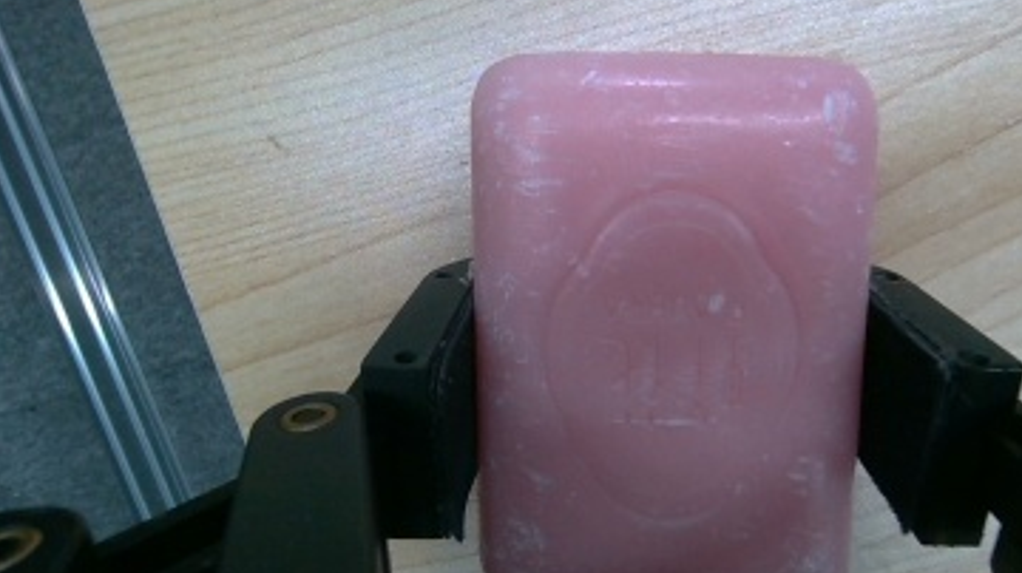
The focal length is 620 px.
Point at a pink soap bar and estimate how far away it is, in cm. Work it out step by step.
Position in the image: (677, 168)
Edge pixels: (478, 334), (861, 334)
Span in pixels = 861 - 478 = 383 px
True span ≈ 4.7 cm
Distance = focal length * true span / span in pixels = 620 * 4.7 / 383 = 7.6 cm
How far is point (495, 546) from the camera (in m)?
0.080
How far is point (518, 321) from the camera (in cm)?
7.3
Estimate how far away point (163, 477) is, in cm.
84.2
